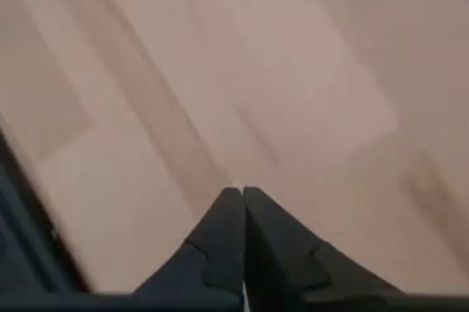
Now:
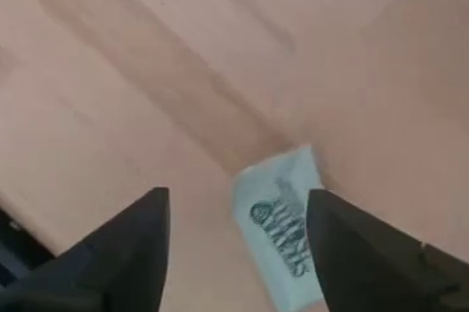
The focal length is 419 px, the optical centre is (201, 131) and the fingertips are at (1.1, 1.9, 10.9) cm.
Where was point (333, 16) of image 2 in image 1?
[310, 151]
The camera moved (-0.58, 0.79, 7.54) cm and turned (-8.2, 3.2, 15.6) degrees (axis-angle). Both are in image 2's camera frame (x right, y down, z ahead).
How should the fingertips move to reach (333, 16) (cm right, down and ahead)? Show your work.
In image 1: (310, 151)
Lens distortion: small
Without the rotation = (310, 151) rotated by (8.2, -3.2, -15.6) degrees = (280, 65)
Shift in x = 280 - 333 = -53 px
Pixels from centre = 280 - 201 = 79 px
Depth = (focal length × move right - pixels from centre × move ahead) / shift = (419 × (-0.58) - 79 × 7.54) / (-53) = (-243.02 - 595.66) / (-53) = -838.68 / (-53) = 15.8 cm
Right of the camera = (x - centre x) × depth / focal length = (333 - 201) × 15.8 / 419 = 5.0 cm
Down from the camera = (y - centre y) × depth / focal length = (16 - 131) × 15.8 / 419 = -4.3 cm
Offset = (right, down, depth) - fingertips = (5.0, -4.3, 15.8) - (1.1, 1.9, 10.9) = (3.9, -6.2, 4.9) cm
Would the fingertips close on that exact spot? no
